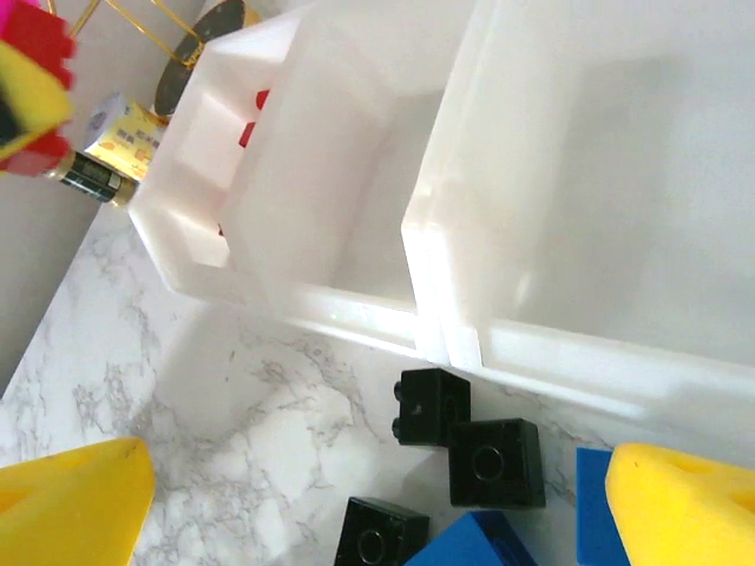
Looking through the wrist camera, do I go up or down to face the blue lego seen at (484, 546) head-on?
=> Down
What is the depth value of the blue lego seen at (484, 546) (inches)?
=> Approximately 6.3 inches
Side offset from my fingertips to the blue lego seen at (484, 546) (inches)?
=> 1.4 inches to the right
